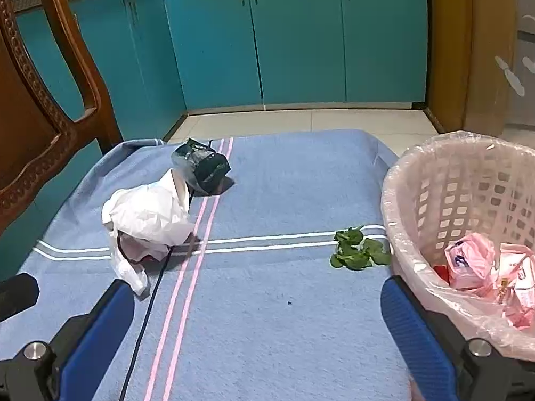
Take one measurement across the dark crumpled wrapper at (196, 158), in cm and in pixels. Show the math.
Physical span ≈ 6.8 cm
Edges: (184, 142), (219, 187)
Apparent span = √((219 − 184)² + (187 − 142)²) = 57 px
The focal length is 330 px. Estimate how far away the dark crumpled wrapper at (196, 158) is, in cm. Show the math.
Depth = focal length × physical span ÷ apparent span = 330 × 6.8 ÷ 57 = 39.4 cm
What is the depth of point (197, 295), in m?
0.266
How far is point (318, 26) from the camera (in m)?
1.343
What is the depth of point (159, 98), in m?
1.395
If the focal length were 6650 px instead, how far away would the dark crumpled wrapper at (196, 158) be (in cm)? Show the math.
Depth = focal length × physical span ÷ apparent span = 6650 × 6.8 ÷ 57 = 793.3 cm
